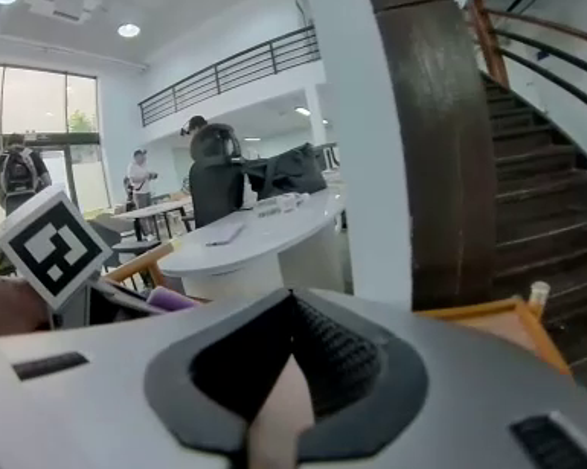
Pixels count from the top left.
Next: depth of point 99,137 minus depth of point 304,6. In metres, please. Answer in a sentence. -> With point 304,6 set to zero depth, point 99,137 sits at 0.93 meters.
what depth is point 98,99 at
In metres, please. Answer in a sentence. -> Relative to the camera, point 98,99 sits at a depth of 3.97 meters.
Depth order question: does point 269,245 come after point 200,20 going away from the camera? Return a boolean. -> false
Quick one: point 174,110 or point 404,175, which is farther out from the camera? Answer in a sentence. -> Between point 404,175 and point 174,110, the greater distance from the camera belongs to point 174,110.
